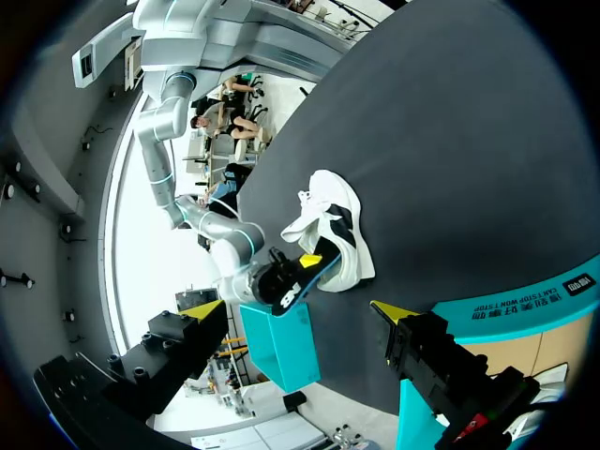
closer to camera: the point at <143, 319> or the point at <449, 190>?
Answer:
The point at <449, 190>
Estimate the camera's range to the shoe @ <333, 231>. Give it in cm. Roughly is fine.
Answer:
38 centimetres
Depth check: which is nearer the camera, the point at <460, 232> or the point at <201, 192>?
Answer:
The point at <460, 232>
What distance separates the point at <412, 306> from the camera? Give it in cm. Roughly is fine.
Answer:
31 centimetres
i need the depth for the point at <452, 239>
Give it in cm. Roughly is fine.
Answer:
25 centimetres
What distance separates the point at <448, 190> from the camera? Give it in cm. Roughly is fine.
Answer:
25 centimetres
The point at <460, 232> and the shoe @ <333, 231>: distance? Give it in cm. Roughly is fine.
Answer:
24 centimetres
